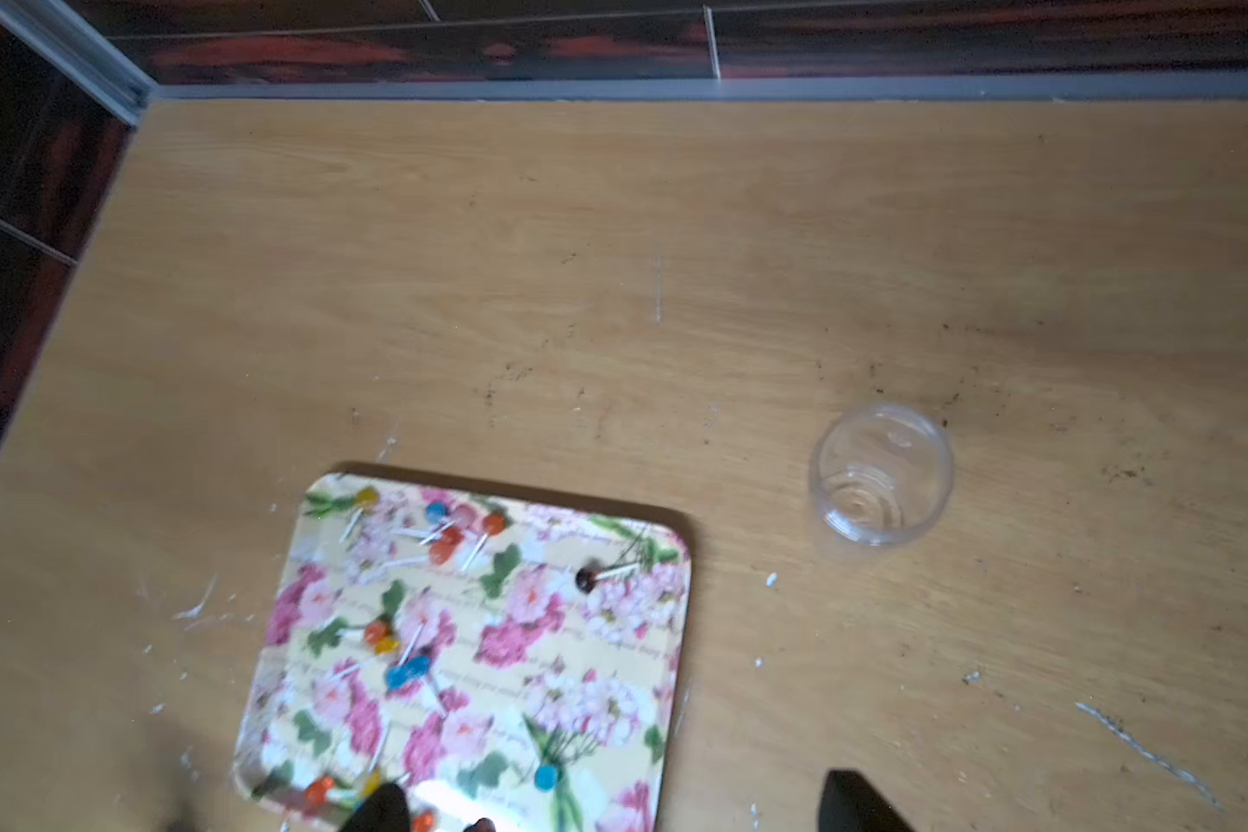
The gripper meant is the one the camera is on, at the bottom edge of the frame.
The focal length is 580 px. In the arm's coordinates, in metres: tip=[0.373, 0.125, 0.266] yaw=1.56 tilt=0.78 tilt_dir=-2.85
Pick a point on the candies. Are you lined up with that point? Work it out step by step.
Candies: at (449, 533)
Where the gripper would land if lowered vertically: (734, 698)
Offset right in the image ≈ -0.186 m
Offset up in the image ≈ 0.095 m
Image right, in the arm's axes = (cos(yaw), sin(yaw)) = (cos(1.56), sin(1.56)) = (0.011, 1.000)
Image up, in the arm's axes = (-sin(yaw), cos(yaw)) = (-1.000, 0.011)
Move = offset right * image right + offset up * image up = -0.186 * (0.011, 1.000) + 0.095 * (-1.000, 0.011) = (-0.097, -0.185) m
Target = tip + move = (0.373, 0.125) + (-0.097, -0.185) = (0.276, -0.060) m
Length of the move = sqrt((-0.097)^2 + (-0.185)^2) = 0.209 m
Lined up (within 0.02 m)? 0.209 >= 0.02, so no
